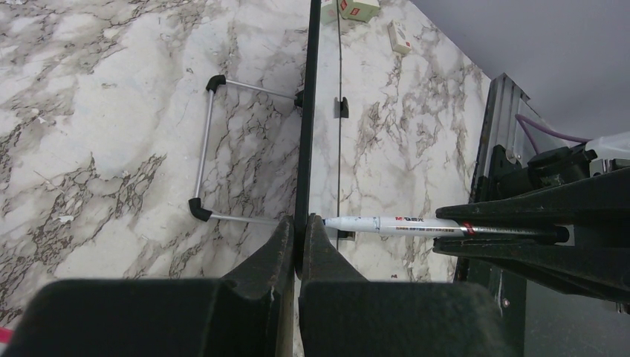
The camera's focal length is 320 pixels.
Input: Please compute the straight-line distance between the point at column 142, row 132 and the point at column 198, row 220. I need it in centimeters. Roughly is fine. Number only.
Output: 10
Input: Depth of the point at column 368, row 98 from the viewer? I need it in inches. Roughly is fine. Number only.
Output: 18
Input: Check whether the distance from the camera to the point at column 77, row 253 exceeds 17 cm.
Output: yes
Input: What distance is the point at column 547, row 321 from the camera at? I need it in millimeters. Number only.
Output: 494
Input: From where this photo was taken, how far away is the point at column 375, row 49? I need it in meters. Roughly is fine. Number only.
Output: 0.52
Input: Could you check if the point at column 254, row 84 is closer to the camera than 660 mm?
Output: yes
